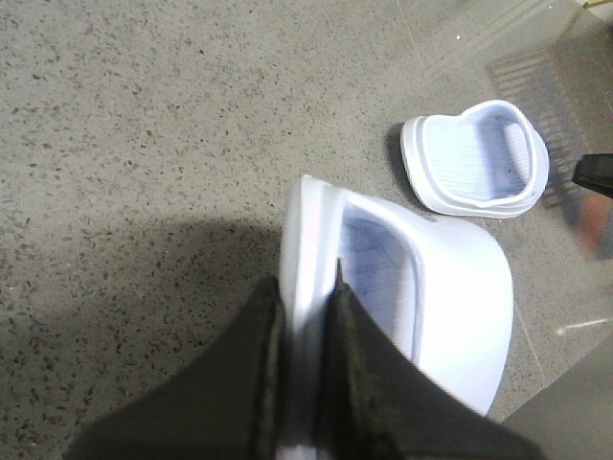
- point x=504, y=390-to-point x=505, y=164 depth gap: 10.0 centimetres
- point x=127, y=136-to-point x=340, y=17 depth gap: 17.3 centimetres
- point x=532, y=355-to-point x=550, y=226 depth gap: 12.5 centimetres
